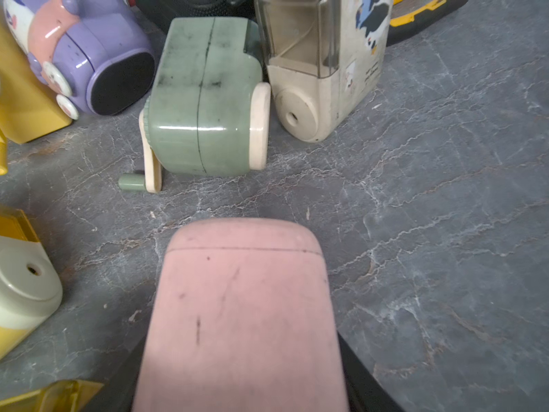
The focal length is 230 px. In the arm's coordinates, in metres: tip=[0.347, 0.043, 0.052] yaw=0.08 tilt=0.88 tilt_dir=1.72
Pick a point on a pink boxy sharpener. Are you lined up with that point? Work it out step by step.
Pink boxy sharpener: pixel (240, 303)
Spot straight below the gripper: (245, 333)
Offset right in the image ≈ 0.001 m
Offset up in the image ≈ 0.010 m
Image right, in the arm's axes = (cos(yaw), sin(yaw)) = (cos(0.08), sin(0.08)) = (0.997, 0.080)
Image up, in the arm's axes = (-sin(yaw), cos(yaw)) = (-0.080, 0.997)
Move = offset right × image right + offset up × image up = 0.001 × (0.997, 0.080) + 0.010 × (-0.080, 0.997) = (0.000, 0.010) m
Target = tip + move = (0.347, 0.043) + (0.000, 0.010) = (0.347, 0.053) m
Length of the move = √(0.000² + 0.010²) = 0.010 m
Lined up (within 0.02 m)? 0.010 < 0.02, so yes
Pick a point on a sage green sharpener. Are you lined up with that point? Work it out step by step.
Sage green sharpener: pixel (205, 106)
Spot straight below the gripper: (245, 333)
Offset right in the image ≈ -0.021 m
Offset up in the image ≈ 0.100 m
Image right, in the arm's axes = (cos(yaw), sin(yaw)) = (cos(0.08), sin(0.08)) = (0.997, 0.080)
Image up, in the arm's axes = (-sin(yaw), cos(yaw)) = (-0.080, 0.997)
Move = offset right × image right + offset up × image up = -0.021 × (0.997, 0.080) + 0.100 × (-0.080, 0.997) = (-0.029, 0.098) m
Target = tip + move = (0.347, 0.043) + (-0.029, 0.098) = (0.318, 0.141) m
Length of the move = √((-0.029)² + 0.098²) = 0.102 m
Lined up (within 0.02 m)? 0.102 ≥ 0.02, so no
